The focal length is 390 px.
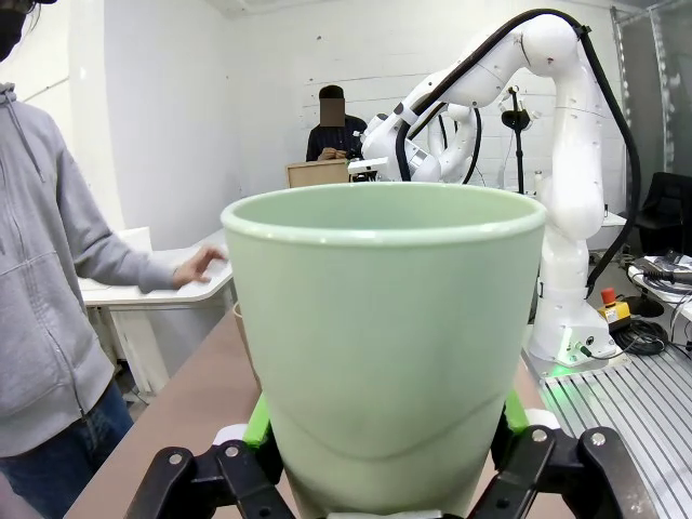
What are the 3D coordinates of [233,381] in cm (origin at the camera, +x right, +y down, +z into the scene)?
(-19.2, 19.1, 62.0)

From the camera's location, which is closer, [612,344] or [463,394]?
[463,394]

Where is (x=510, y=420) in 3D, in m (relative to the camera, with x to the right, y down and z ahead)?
(0.048, 0.045, 0.103)

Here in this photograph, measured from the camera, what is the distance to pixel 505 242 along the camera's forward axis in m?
0.064

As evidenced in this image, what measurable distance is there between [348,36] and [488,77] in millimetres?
2989

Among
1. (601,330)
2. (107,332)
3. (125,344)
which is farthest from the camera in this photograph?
(107,332)

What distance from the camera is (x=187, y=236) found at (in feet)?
7.930

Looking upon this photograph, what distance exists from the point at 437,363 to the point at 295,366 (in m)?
0.028

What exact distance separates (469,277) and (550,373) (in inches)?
32.40

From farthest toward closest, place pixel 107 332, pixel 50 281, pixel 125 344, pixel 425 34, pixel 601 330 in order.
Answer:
pixel 425 34
pixel 107 332
pixel 125 344
pixel 601 330
pixel 50 281

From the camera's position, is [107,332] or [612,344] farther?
[107,332]

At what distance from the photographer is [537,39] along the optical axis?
1.731ft

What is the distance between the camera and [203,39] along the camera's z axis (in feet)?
8.552

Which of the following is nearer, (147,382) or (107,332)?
(147,382)

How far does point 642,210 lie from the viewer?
2.415 metres

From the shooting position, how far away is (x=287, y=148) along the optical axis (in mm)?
3412

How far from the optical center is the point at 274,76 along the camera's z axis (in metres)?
3.201

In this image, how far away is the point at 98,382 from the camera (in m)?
0.608

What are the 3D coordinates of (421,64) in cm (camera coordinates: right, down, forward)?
(63.7, -176.3, 308.1)

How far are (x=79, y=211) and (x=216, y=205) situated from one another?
234.1cm

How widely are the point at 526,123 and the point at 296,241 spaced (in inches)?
83.16

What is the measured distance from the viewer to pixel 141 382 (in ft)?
6.799

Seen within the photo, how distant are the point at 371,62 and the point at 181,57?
5.345ft
